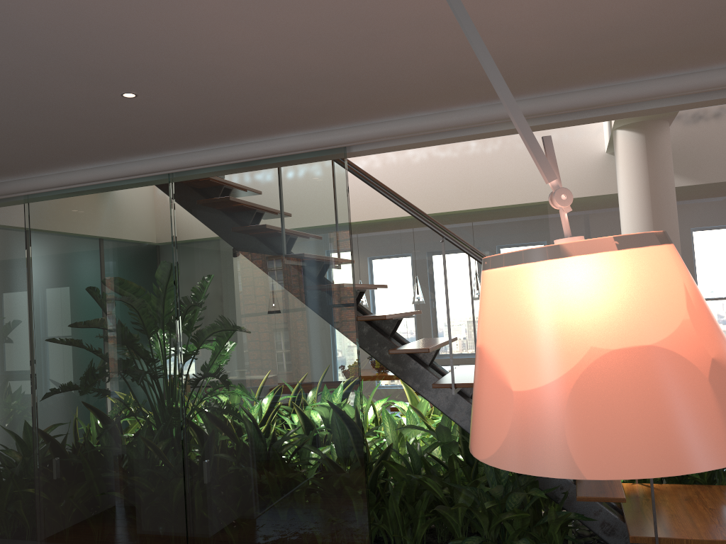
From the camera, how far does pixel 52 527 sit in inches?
128

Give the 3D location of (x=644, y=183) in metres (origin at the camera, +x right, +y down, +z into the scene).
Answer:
(1.70, -0.54, 3.81)

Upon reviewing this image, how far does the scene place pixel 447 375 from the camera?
322cm

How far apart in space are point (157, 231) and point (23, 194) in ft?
2.79

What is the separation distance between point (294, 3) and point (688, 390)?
1.35 m

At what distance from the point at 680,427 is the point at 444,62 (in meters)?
1.67

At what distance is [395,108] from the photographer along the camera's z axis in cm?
252

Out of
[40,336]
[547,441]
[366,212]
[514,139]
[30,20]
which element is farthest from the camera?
[366,212]

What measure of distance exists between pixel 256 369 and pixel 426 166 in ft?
8.92

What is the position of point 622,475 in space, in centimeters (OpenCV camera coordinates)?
(25, 20, 61)

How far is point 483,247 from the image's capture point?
5065mm

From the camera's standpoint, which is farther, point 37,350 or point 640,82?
point 37,350

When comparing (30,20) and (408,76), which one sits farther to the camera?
(408,76)

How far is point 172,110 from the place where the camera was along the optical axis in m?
2.36

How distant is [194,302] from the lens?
303 cm

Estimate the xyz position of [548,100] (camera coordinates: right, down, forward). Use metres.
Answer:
(0.72, -0.67, 2.45)

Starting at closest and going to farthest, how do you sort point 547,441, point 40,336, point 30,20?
point 547,441, point 30,20, point 40,336

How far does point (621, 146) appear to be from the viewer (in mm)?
3916

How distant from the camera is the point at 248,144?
2855mm

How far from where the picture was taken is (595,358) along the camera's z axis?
645mm

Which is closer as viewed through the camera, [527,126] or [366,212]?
[527,126]

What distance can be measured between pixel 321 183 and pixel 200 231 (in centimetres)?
66

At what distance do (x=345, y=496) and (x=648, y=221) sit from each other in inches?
96.4
